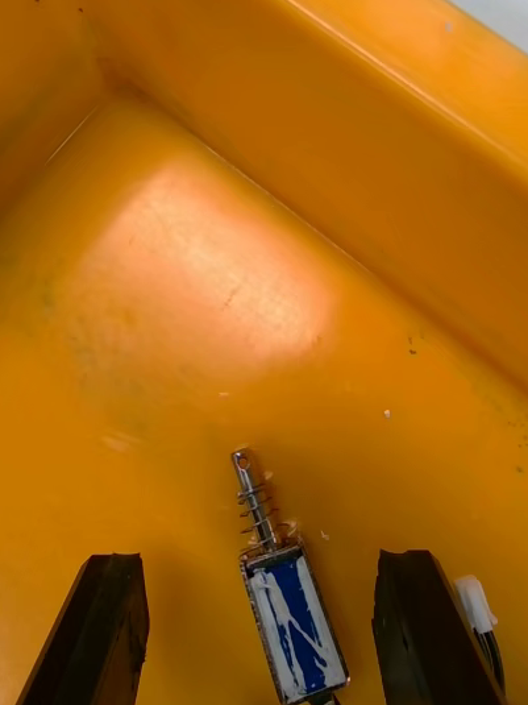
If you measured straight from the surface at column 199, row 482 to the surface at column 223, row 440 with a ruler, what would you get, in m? roughly 0.012 m
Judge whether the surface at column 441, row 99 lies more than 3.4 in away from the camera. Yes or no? no
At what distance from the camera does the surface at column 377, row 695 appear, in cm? roughly 12.5 cm
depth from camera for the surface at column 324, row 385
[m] roughly 0.133 m
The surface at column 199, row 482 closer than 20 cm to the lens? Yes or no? yes
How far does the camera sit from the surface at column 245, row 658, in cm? roughly 12.7 cm
